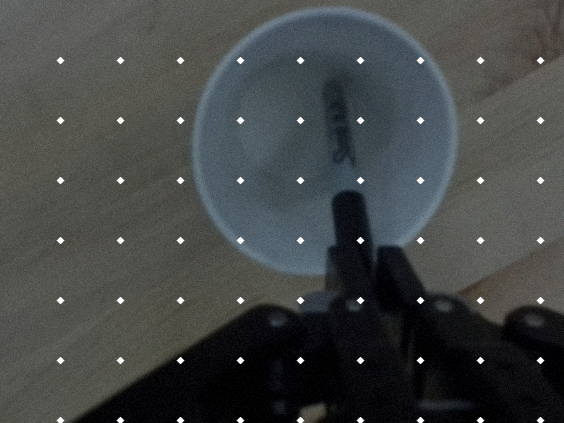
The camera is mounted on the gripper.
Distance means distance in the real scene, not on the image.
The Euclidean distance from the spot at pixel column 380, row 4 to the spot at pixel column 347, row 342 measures 22.9cm.
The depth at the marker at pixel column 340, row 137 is 21.6cm.
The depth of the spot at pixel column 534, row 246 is 30.0cm.
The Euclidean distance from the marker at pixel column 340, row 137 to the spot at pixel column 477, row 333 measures 11.6cm.
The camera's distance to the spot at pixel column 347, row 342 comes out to 10.5cm.
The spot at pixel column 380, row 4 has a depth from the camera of 28.8cm.
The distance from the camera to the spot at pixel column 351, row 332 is 11.5cm.
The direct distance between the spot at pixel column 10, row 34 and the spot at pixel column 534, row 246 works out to 30.3cm.
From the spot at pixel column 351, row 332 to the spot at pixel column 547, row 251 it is 22.6cm.
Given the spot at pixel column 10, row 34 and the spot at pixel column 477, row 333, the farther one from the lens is the spot at pixel column 10, row 34.
